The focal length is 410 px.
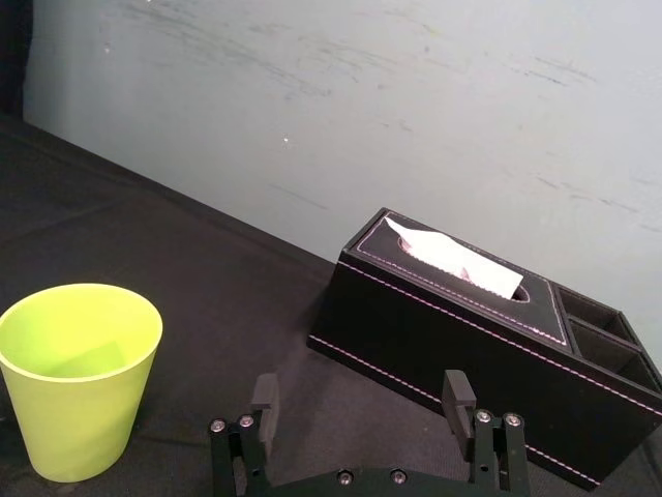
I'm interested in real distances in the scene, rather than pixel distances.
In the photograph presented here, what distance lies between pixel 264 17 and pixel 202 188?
0.34m

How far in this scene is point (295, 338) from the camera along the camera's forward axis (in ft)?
1.13

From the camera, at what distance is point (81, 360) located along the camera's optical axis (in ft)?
0.69

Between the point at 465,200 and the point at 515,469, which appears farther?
the point at 465,200

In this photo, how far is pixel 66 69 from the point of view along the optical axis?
2.686 feet

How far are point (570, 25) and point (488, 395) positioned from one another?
50.7cm

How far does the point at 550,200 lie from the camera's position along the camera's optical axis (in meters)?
0.61

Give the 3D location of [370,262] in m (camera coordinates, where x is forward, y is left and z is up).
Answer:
(0.292, -0.026, -0.005)

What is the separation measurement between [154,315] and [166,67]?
70.1 centimetres

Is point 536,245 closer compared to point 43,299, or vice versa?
point 43,299

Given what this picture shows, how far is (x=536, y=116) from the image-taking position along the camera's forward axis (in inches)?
22.81

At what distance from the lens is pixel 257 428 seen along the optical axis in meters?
0.15

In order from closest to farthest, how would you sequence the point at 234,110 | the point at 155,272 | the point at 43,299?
the point at 43,299 < the point at 155,272 < the point at 234,110

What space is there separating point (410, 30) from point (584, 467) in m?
0.57

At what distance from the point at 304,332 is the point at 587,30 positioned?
53.5cm

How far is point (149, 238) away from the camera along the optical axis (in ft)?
1.31

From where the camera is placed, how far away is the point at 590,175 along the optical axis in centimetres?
58.5

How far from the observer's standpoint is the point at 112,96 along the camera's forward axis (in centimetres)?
80.7

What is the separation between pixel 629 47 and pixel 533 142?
0.505ft

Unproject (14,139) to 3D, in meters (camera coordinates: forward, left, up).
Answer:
(0.493, 0.391, 0.141)

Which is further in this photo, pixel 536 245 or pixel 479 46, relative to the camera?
pixel 536 245

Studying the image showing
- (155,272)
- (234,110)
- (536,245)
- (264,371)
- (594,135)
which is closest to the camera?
(264,371)

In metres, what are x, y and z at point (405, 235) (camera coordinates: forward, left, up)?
(0.349, -0.061, 0.017)
